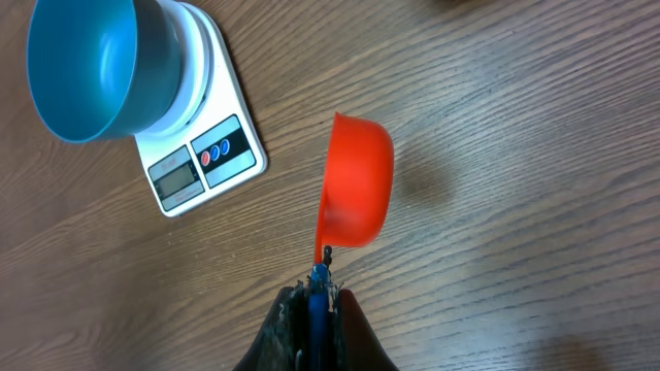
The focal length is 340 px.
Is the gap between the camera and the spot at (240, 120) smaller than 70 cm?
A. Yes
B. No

A.

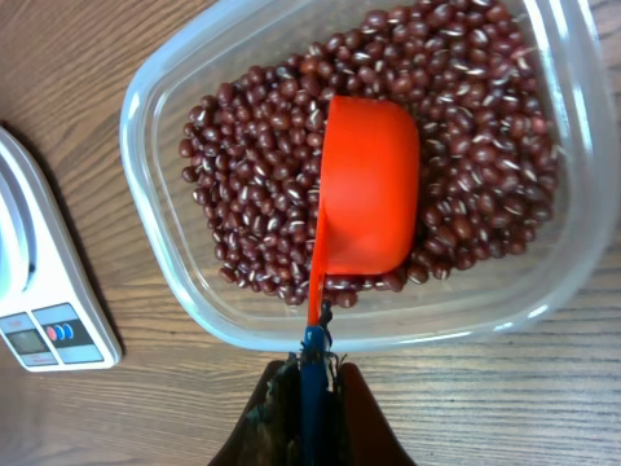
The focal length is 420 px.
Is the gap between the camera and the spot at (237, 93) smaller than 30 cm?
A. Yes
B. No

A.

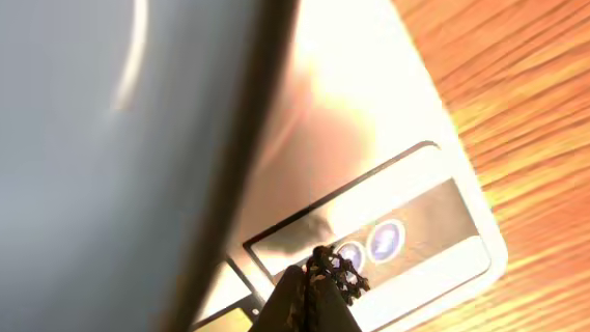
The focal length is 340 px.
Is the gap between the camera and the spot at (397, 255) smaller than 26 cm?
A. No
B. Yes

B.

